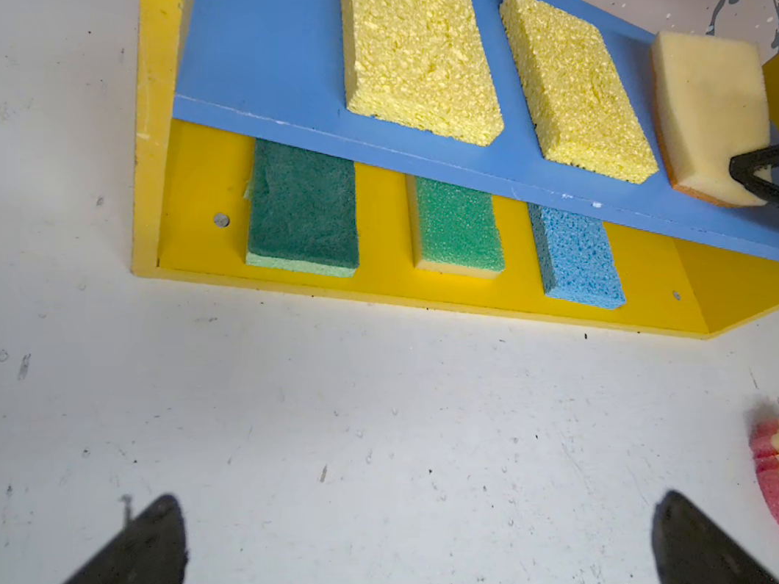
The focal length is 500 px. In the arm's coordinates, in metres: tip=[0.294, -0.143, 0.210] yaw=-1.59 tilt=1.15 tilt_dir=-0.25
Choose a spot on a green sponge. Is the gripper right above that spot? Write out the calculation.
Green sponge: pixel (304, 185)
Going straight down, the gripper lands at: (231, 576)
Error right in the picture ≈ -0.002 m
Error up in the picture ≈ 0.203 m
Picture right, in the arm's axes = (cos(yaw), sin(yaw)) = (cos(-1.59), sin(-1.59)) = (-0.019, -1.000)
Picture up, in the arm's axes = (-sin(yaw), cos(yaw)) = (1.000, -0.019)
Move = error right × picture right + error up × picture up = -0.002 × (-0.019, -1.000) + 0.203 × (1.000, -0.019) = (0.203, -0.002) m
Goal = tip + move = (0.294, -0.143) + (0.203, -0.002) = (0.497, -0.145) m
Length of the move = √(0.203² + (-0.002)²) = 0.203 m
Lined up (within 0.02 m)? 0.203 ≥ 0.02, so no
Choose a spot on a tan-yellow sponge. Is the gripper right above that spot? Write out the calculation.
Tan-yellow sponge: pixel (417, 63)
Going straight down, the gripper lands at: (231, 576)
Error right in the picture ≈ 0.018 m
Error up in the picture ≈ 0.181 m
Picture right, in the arm's axes = (cos(yaw), sin(yaw)) = (cos(-1.59), sin(-1.59)) = (-0.019, -1.000)
Picture up, in the arm's axes = (-sin(yaw), cos(yaw)) = (1.000, -0.019)
Move = error right × picture right + error up × picture up = 0.018 × (-0.019, -1.000) + 0.181 × (1.000, -0.019) = (0.181, -0.021) m
Goal = tip + move = (0.294, -0.143) + (0.181, -0.021) = (0.475, -0.164) m
Length of the move = √(0.181² + (-0.021)²) = 0.182 m
Lined up (within 0.02 m)? 0.182 ≥ 0.02, so no
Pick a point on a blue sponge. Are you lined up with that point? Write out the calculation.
Blue sponge: pixel (574, 247)
Going straight down, the gripper lands at: (231, 576)
Error right in the picture ≈ 0.235 m
Error up in the picture ≈ 0.229 m
Picture right, in the arm's axes = (cos(yaw), sin(yaw)) = (cos(-1.59), sin(-1.59)) = (-0.019, -1.000)
Picture up, in the arm's axes = (-sin(yaw), cos(yaw)) = (1.000, -0.019)
Move = error right × picture right + error up × picture up = 0.235 × (-0.019, -1.000) + 0.229 × (1.000, -0.019) = (0.225, -0.239) m
Goal = tip + move = (0.294, -0.143) + (0.225, -0.239) = (0.519, -0.382) m
Length of the move = √(0.225² + (-0.239)²) = 0.328 m
Lined up (within 0.02 m)? 0.328 ≥ 0.02, so no
